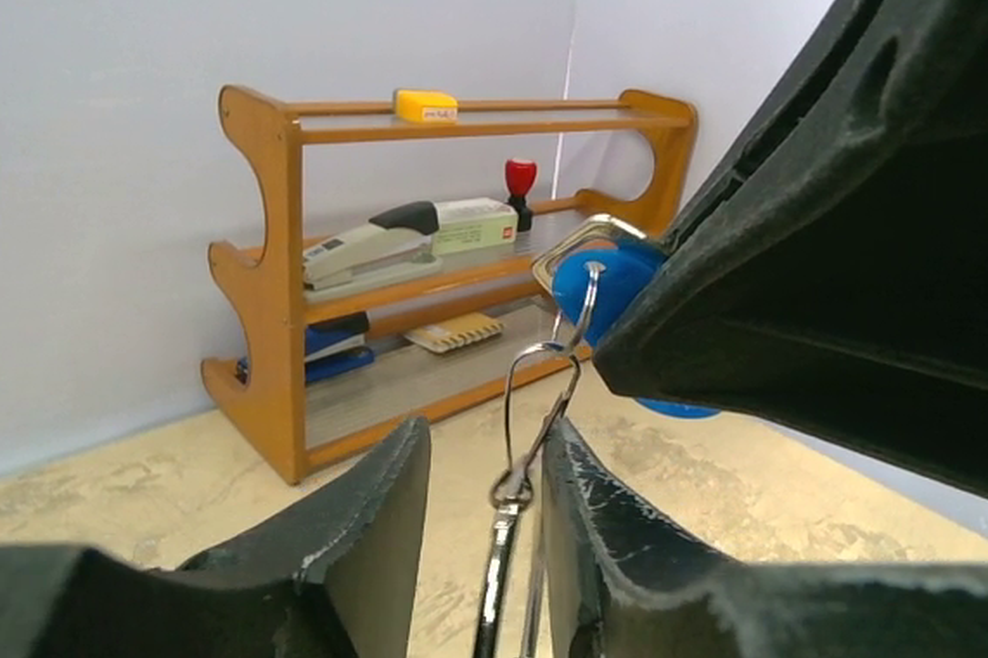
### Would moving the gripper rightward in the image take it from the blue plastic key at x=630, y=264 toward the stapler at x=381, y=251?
no

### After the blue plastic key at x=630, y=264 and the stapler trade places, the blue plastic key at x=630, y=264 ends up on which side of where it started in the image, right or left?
left

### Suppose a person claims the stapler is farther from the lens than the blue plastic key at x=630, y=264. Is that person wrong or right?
right

